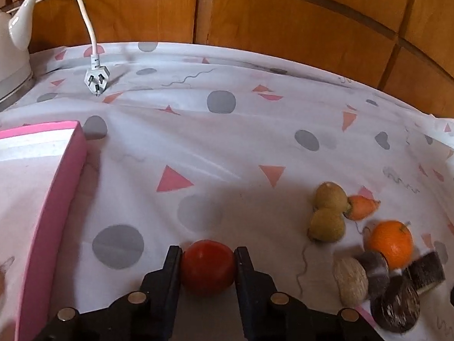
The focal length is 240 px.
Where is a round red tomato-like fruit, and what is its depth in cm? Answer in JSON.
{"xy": [208, 267], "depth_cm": 10.2}
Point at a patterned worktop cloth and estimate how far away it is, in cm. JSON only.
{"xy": [247, 138], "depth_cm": 21.3}
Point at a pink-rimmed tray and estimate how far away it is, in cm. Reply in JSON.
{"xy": [55, 200], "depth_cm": 11.5}
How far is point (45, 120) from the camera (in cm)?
19.5
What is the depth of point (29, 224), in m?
0.124
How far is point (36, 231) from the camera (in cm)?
9.2
